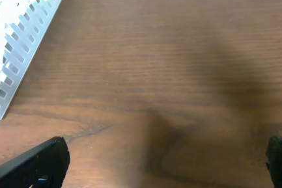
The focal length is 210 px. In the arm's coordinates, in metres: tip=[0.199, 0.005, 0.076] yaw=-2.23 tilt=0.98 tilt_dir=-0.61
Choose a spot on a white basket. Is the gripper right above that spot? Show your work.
White basket: pixel (2, 38)
Going straight down, the gripper lands at: (170, 176)
Offset right in the picture ≈ -0.154 m
Offset up in the picture ≈ 0.111 m
Picture right, in the arm's axes = (cos(yaw), sin(yaw)) = (cos(-2.23), sin(-2.23)) = (-0.612, -0.790)
Picture up, in the arm's axes = (-sin(yaw), cos(yaw)) = (0.790, -0.612)
Move = offset right × picture right + offset up × picture up = -0.154 × (-0.612, -0.790) + 0.111 × (0.790, -0.612) = (0.182, 0.054) m
Goal = tip + move = (0.199, 0.005) + (0.182, 0.054) = (0.381, 0.059) m
Length of the move = √(0.182² + 0.054²) = 0.190 m
Lined up (within 0.02 m)? 0.190 ≥ 0.02, so no
